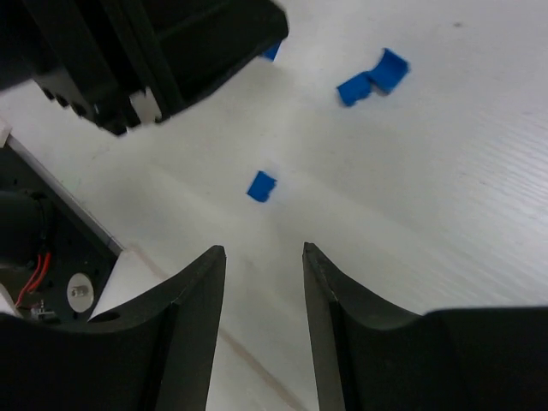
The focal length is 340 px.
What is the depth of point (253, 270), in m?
0.201
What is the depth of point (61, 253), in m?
0.271
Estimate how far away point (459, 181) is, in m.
0.157
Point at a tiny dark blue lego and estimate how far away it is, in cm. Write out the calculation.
Pixel: (392, 68)
Edge pixels: (376, 85), (398, 57)
Span in the image = √((398 - 376)² + (85 - 57)²) = 36 px
True span ≈ 1.7 cm
Distance = focal length · true span / span in the image = 340 · 1.7 / 36 = 16.1 cm
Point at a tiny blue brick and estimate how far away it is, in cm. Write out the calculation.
Pixel: (263, 184)
Edge pixels: (255, 199), (268, 175)
Span in the image = √((268 - 255)² + (199 - 175)²) = 27 px
True span ≈ 1.6 cm
Distance = focal length · true span / span in the image = 340 · 1.6 / 27 = 20.1 cm
